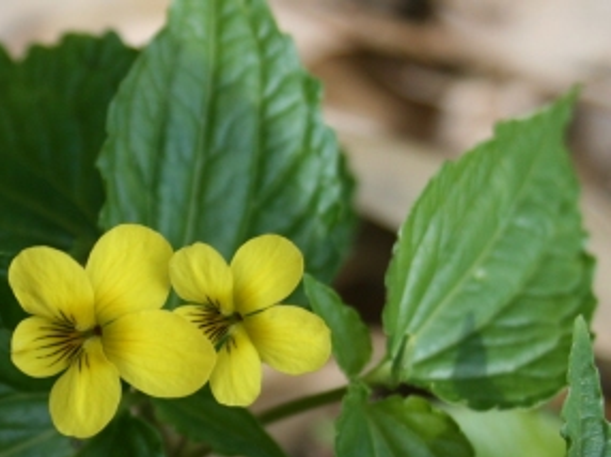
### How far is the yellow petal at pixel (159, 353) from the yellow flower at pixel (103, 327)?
7 mm

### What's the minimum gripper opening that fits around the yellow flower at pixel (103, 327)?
17 mm

